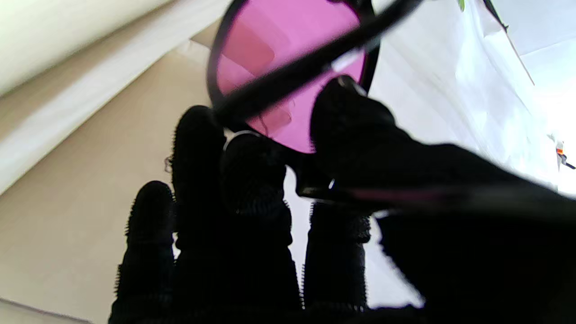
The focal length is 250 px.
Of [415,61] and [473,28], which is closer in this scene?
[415,61]

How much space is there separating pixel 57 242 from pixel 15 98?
0.601ft

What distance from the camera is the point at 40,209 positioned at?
0.944 ft

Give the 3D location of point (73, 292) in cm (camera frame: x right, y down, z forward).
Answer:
(-24.1, 15.5, 28.5)

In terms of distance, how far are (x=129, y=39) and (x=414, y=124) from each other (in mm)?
525

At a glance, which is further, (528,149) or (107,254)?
(528,149)

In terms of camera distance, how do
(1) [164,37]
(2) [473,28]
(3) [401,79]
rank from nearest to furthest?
(1) [164,37]
(3) [401,79]
(2) [473,28]

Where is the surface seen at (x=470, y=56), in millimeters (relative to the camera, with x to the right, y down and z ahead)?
(512, -279, 644)

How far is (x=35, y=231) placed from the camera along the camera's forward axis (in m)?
0.28

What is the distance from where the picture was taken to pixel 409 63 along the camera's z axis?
0.53 meters

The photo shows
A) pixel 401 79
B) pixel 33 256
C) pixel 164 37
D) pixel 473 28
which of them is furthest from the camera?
pixel 473 28

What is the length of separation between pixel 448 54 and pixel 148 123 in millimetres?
677

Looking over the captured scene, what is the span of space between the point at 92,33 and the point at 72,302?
33.7cm

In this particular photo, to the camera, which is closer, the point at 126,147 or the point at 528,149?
the point at 126,147

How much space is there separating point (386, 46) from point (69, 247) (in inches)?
25.06

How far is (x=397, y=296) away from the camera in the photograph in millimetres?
413

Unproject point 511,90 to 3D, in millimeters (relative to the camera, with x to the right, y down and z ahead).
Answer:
(709, -215, 734)

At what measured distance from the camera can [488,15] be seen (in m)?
0.75

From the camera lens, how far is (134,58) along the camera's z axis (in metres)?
0.35

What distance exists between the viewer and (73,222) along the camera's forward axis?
0.30m

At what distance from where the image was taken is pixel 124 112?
0.34 meters

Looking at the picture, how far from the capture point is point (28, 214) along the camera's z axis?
0.28 meters

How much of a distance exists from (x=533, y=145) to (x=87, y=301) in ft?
3.73
